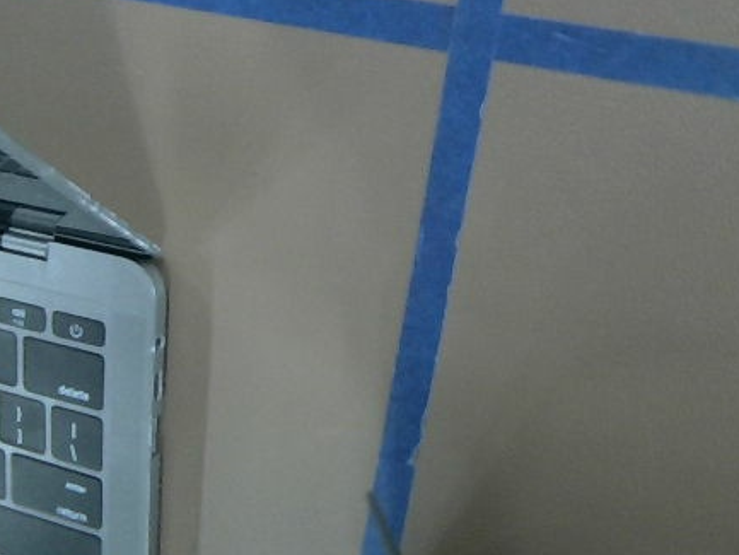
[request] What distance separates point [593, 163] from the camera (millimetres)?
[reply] Along the camera's viewing axis, point [593, 163] is 167 millimetres out.
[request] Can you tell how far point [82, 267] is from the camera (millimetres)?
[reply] Point [82, 267] has a depth from the camera of 210 millimetres.
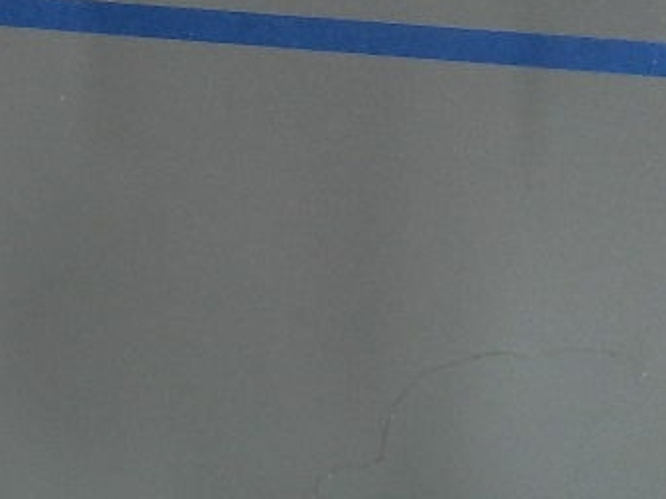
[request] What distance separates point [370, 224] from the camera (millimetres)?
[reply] Along the camera's viewing axis, point [370, 224] is 283 millimetres out.
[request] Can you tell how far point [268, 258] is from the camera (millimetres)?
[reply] Point [268, 258] has a depth from the camera of 286 millimetres.
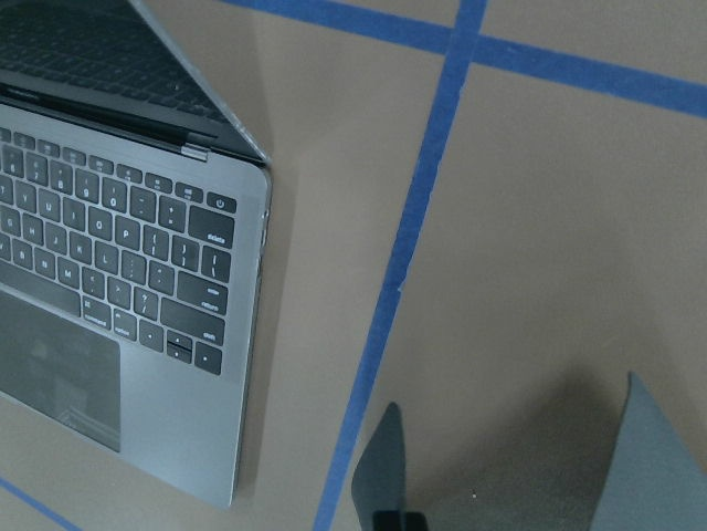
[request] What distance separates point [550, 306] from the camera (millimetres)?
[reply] Along the camera's viewing axis, point [550, 306] is 210 millimetres out.
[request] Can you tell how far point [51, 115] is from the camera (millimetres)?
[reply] Point [51, 115] has a depth from the camera of 275 millimetres.
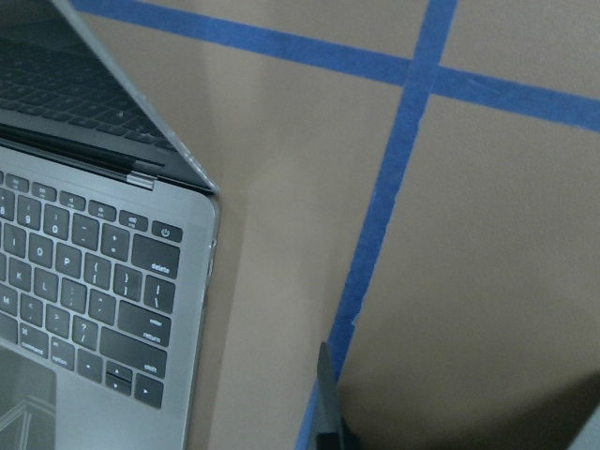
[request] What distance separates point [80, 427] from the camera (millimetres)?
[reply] Along the camera's viewing axis, point [80, 427] is 251 millimetres out.
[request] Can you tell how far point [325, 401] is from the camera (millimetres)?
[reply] Point [325, 401] has a depth from the camera of 168 millimetres.
